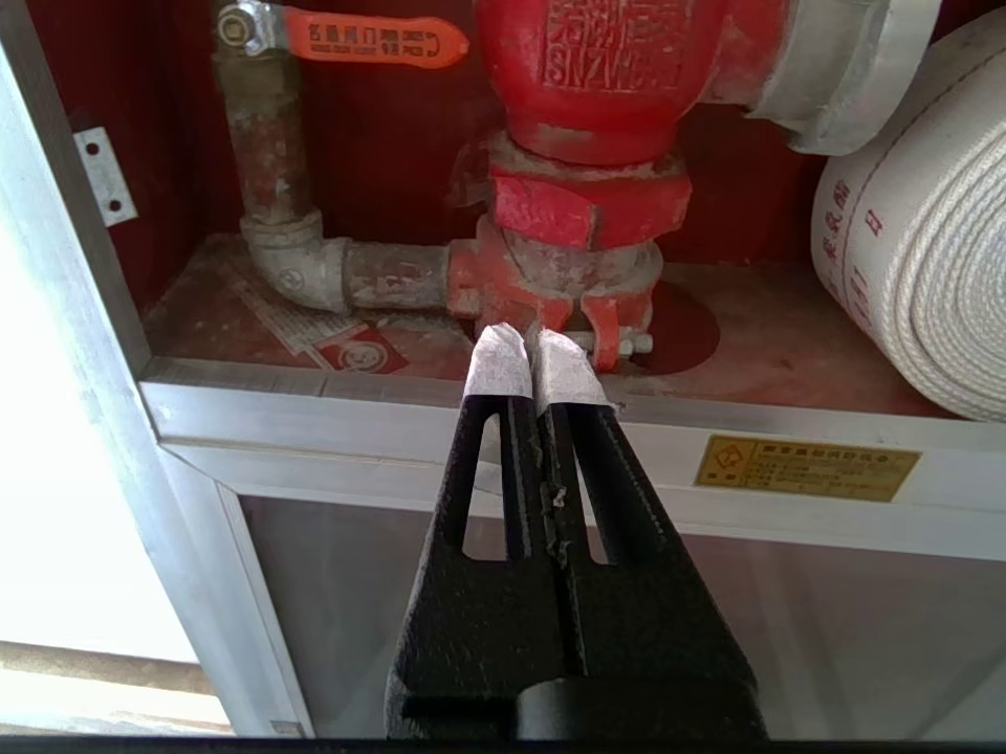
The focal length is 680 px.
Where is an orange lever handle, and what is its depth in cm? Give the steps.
Location: (335, 38)
Edge pixels: (288, 33), (469, 45)
Size in pixels = √((469 - 288)² + (45 - 33)²) = 181 px
Physical size ≈ 7.2 cm
Distance from the camera = focal length · physical size / size in pixels = 680 · 7.2 / 181 = 27.0 cm
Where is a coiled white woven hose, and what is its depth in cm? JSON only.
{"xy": [978, 211], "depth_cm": 27.1}
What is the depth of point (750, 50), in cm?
25.6
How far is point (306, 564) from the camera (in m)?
0.418
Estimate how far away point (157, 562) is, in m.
0.431
